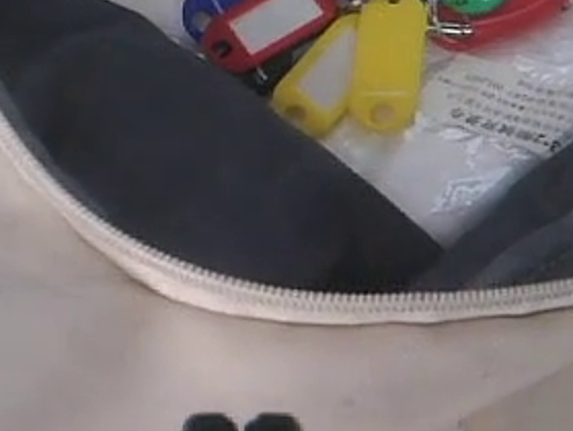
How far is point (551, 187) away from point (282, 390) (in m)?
0.118

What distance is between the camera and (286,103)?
319 mm

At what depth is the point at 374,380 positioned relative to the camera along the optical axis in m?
0.180

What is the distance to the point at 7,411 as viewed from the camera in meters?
0.160

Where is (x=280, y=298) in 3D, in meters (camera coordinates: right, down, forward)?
(-0.001, 0.014, 0.174)

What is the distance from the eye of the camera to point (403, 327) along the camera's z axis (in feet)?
0.604

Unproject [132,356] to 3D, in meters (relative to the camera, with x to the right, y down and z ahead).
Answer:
(-0.026, 0.024, 0.172)

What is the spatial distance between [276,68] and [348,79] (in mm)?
24

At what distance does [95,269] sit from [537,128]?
0.181 m

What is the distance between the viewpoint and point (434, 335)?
18.6 centimetres

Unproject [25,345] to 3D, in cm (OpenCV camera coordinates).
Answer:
(-4.3, 2.2, 16.6)

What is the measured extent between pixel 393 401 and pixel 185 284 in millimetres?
43

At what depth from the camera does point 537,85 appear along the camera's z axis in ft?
1.079

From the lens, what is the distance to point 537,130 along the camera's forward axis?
12.48 inches

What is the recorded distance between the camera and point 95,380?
16.8 centimetres

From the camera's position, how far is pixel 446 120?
322mm
